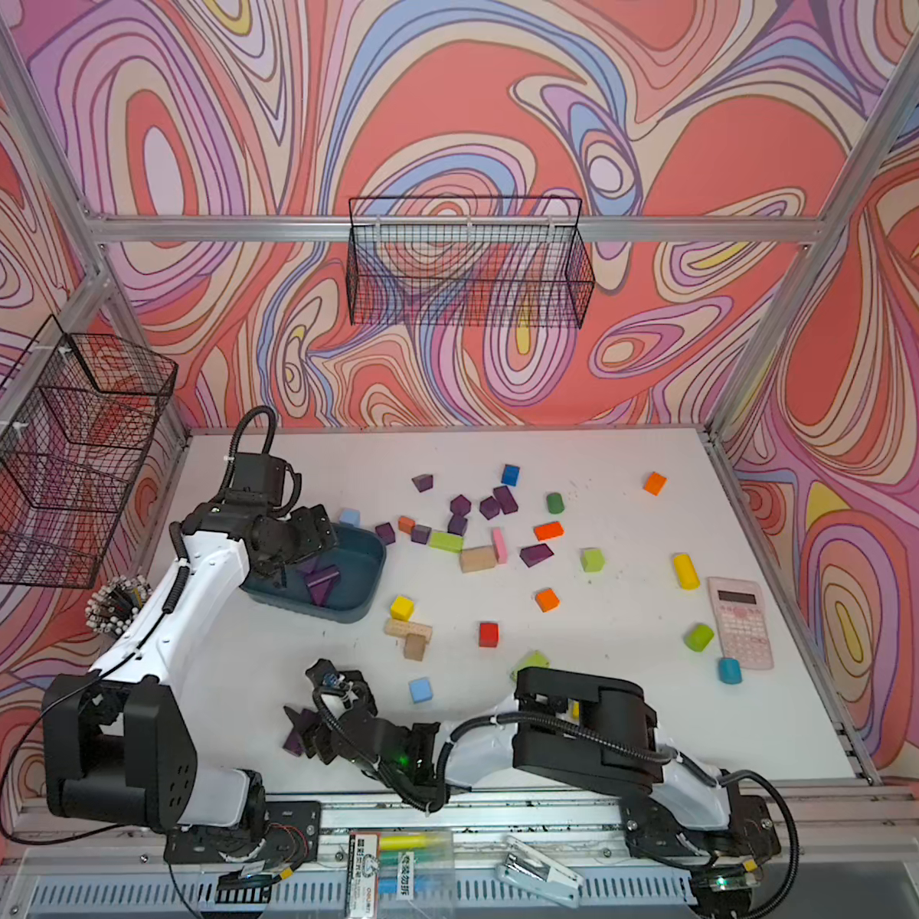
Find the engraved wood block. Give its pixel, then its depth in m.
(397, 628), 0.922 m
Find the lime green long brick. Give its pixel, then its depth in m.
(449, 541), 1.043 m
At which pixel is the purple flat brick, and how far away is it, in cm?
(531, 555), 101.8 cm
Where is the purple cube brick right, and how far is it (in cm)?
(507, 502), 109.6 cm
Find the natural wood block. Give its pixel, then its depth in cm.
(472, 560), 101.0 cm
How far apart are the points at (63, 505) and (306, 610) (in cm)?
38.0
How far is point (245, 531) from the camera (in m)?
0.58
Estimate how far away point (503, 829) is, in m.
0.76
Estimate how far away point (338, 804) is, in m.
0.78
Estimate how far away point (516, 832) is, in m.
0.76
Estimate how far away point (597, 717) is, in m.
0.53
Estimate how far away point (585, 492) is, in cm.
112.7
